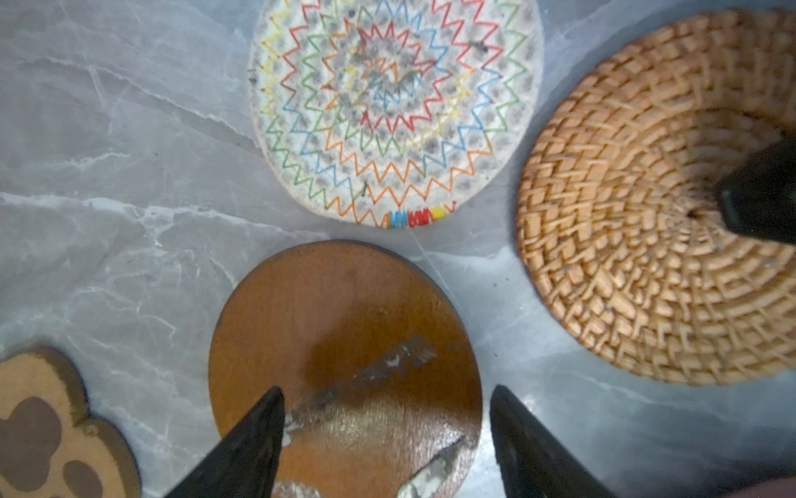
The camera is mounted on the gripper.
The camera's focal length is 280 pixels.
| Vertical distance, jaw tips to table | 1.8 cm |
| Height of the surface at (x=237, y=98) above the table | 0.0 cm |
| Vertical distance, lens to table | 10.7 cm |
